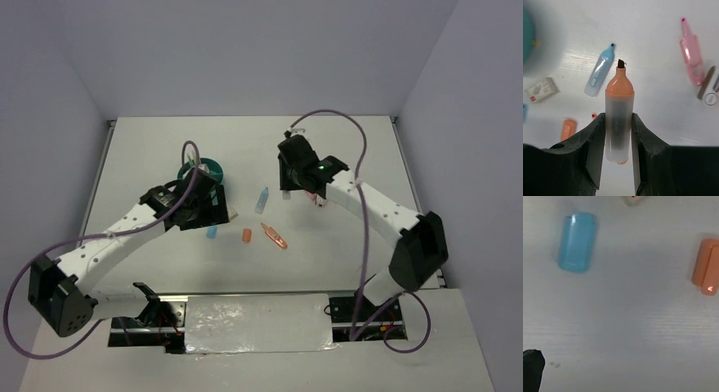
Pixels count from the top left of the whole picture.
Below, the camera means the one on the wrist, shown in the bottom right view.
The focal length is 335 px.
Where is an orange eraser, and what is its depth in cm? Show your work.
Pixel: (711, 266)
Edges: (702, 292), (716, 239)
Apparent span = sqrt((716 - 702)**2 + (292 - 239)**2) = 55 px
Real span ~ 4.6 cm
Distance = focal length * real span / apparent span = 335 * 4.6 / 55 = 28.0 cm
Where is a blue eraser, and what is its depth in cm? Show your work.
Pixel: (576, 241)
Edges: (573, 272), (582, 212)
Apparent span = sqrt((582 - 573)**2 + (272 - 212)**2) = 61 px
Real span ~ 4.4 cm
Distance = focal length * real span / apparent span = 335 * 4.4 / 61 = 24.2 cm
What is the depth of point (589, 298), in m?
0.28
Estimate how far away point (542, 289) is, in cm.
26.5
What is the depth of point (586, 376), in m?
0.30
